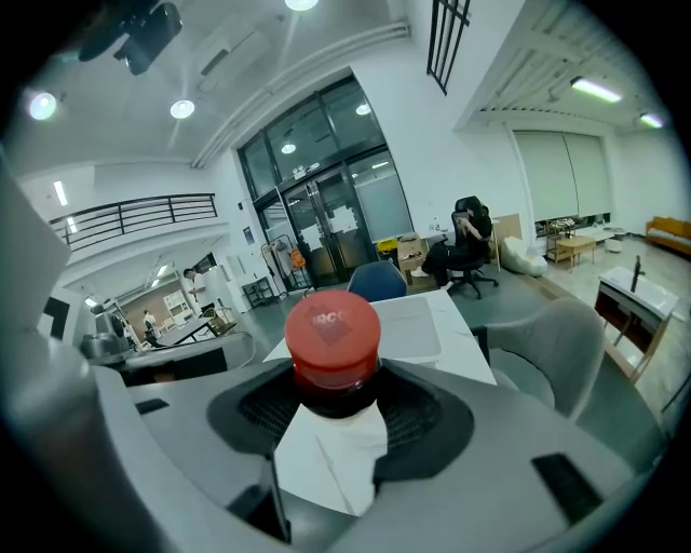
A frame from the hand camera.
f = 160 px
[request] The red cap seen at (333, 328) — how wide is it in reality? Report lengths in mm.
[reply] The red cap seen at (333, 328) is approximately 65 millimetres in width.
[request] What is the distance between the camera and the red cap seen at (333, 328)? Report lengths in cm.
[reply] The red cap seen at (333, 328) is at a depth of 10.7 centimetres.
